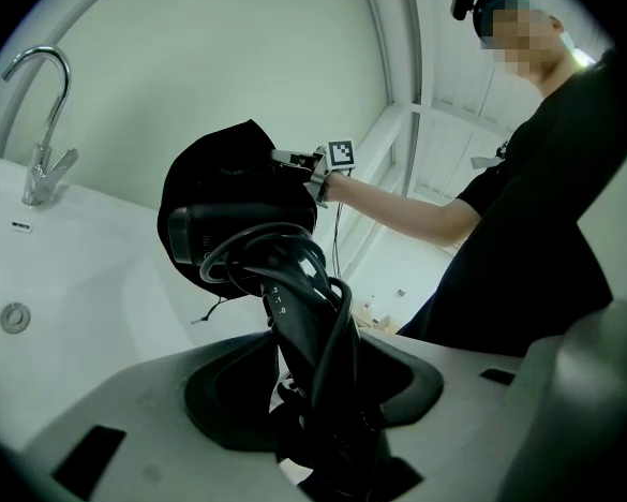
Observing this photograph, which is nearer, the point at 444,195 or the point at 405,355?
the point at 405,355

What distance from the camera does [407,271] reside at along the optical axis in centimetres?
297.5

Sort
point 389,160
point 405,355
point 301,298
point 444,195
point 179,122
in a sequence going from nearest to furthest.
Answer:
point 405,355 < point 301,298 < point 179,122 < point 389,160 < point 444,195

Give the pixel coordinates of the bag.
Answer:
(233,154)

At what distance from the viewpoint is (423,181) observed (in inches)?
93.34

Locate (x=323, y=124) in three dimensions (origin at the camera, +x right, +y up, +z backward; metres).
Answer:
(0.061, 0.735, -0.804)

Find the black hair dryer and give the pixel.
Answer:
(202, 235)

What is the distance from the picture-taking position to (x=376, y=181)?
6.537 ft

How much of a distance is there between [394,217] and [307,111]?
2.466 ft

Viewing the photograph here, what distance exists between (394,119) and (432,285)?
2.998 metres

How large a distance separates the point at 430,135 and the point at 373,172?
1.137m

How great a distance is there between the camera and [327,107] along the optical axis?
745 mm

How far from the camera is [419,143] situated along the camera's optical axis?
1645 millimetres

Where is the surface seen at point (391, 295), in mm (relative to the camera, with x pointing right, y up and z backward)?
(1570, -890, -3017)

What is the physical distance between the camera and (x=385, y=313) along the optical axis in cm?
301.1

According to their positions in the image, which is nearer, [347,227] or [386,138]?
[386,138]

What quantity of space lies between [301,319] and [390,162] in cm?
260.5

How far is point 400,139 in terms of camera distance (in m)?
1.632

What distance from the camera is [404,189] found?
278.2cm
